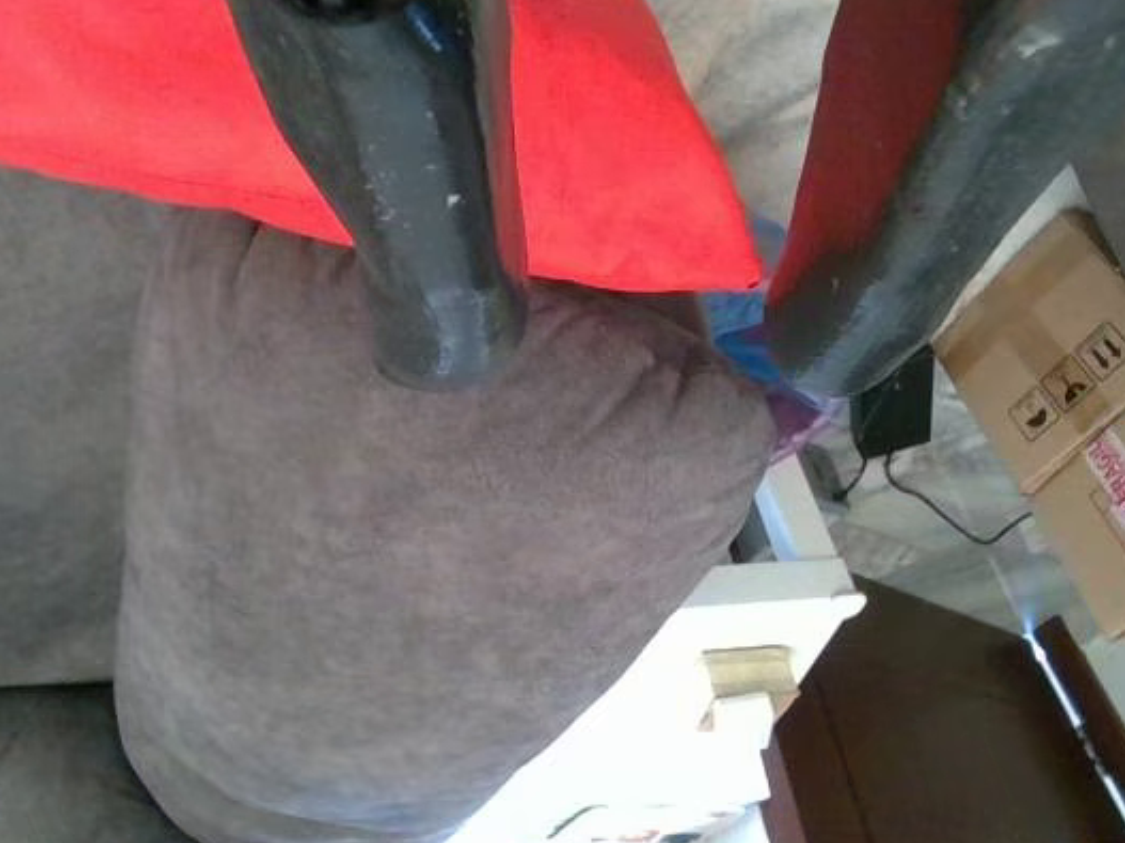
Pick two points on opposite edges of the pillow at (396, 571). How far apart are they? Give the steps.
Real size ≈ 25.6 cm
Edge pixels: (126, 515), (657, 627)
Size in pixels = √((657 − 126)² + (627 − 515)²) = 543 px
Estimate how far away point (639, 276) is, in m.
0.307
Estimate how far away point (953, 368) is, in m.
1.078
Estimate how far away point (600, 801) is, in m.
1.241
